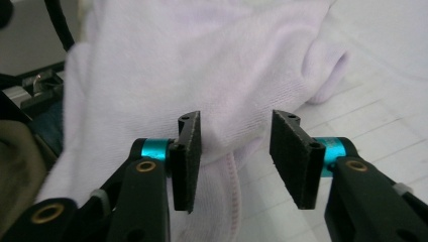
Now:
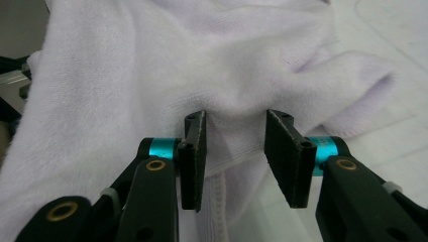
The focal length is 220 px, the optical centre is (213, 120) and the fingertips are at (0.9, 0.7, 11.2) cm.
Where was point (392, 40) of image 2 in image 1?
[347, 33]
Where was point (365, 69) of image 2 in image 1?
[328, 53]
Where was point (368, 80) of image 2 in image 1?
[332, 61]
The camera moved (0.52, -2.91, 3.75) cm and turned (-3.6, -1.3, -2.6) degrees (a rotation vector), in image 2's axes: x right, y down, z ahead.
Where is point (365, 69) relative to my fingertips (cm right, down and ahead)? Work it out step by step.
Match in image 1: (328, 53)
Lens distortion: small
With the camera's turn undone = (328, 53) rotated by (3.6, 1.3, 2.6) degrees = (340, 42)
Shift in y = 42 − 69 = -27 px
Pixels from centre = 42 − 120 = -78 px
Depth = (focal length × move down − pixels from centre × move ahead) / shift = (220 × (-2.91) − (-78) × 3.75) / (-27) = (-640.2 − (-292.5)) / (-27) = -347.7 / (-27) = 12.9 cm
Right of the camera = (x − centre x) × depth / focal length = (365 − 213) × 12.9 / 220 = 8.9 cm
Down from the camera = (y − centre y) × depth / focal length = (69 − 120) × 12.9 / 220 = -3.0 cm
Offset = (right, down, depth) − fingertips = (8.9, -3.0, 12.9) − (0.9, 0.7, 11.2) = (8.0, -3.7, 1.7) cm
Between the fingers? no
